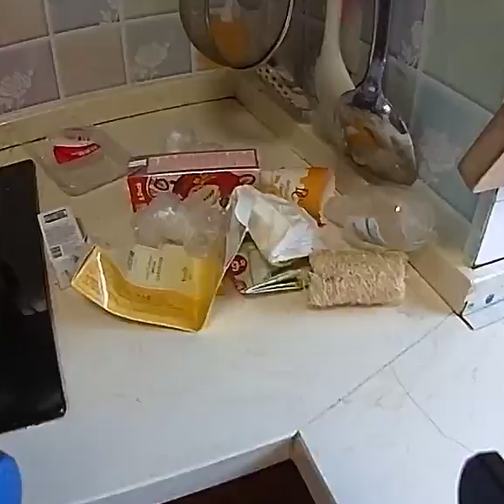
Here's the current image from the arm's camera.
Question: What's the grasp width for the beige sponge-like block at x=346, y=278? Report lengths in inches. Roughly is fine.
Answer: The beige sponge-like block at x=346, y=278: about 2 inches.

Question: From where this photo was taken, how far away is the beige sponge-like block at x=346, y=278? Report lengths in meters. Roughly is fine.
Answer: Depth: 0.42 meters.

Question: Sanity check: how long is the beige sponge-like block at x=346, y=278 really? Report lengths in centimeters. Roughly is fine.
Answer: It measures roughly 8 centimeters.

